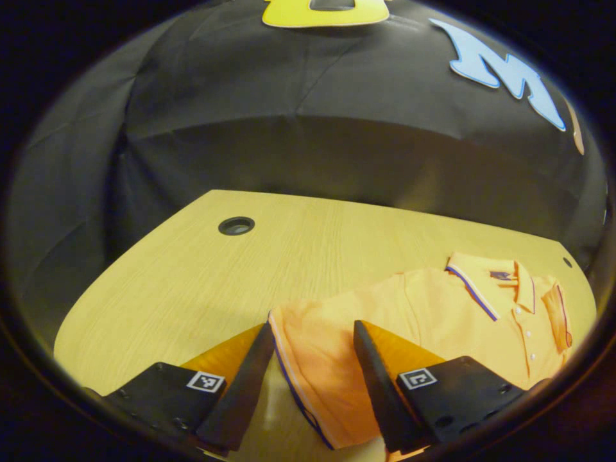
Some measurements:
| farther of the orange polo shirt seen at (446, 308) and the wooden table seen at (190, 282) | the wooden table |
| the surface at (178, 256) distance to camera | 0.248 m |
| more distant of the surface at (329, 376) / the surface at (206, 357) | the surface at (329, 376) |
| more distant of the surface at (441, 304) / the surface at (453, 159) | the surface at (453, 159) |
| the surface at (389, 174) distance from lens | 0.343 m |
